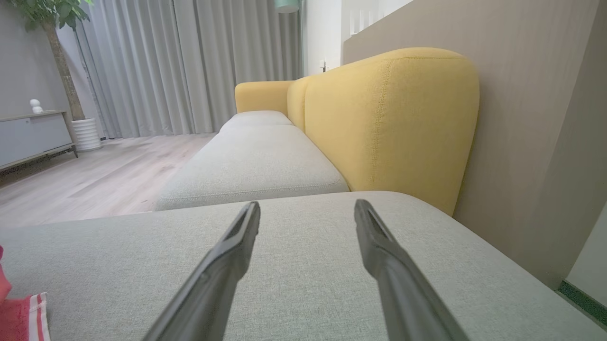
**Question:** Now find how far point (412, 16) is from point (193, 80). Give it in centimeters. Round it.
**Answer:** About 320 cm.

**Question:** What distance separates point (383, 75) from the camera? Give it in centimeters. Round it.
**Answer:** About 56 cm.

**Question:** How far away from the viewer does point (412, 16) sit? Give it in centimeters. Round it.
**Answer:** About 86 cm.

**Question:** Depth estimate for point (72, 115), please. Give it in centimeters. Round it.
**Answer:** About 259 cm.

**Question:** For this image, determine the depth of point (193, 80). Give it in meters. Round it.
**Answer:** About 3.24 m.

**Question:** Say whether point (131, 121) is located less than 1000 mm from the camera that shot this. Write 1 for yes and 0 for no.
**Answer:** 0

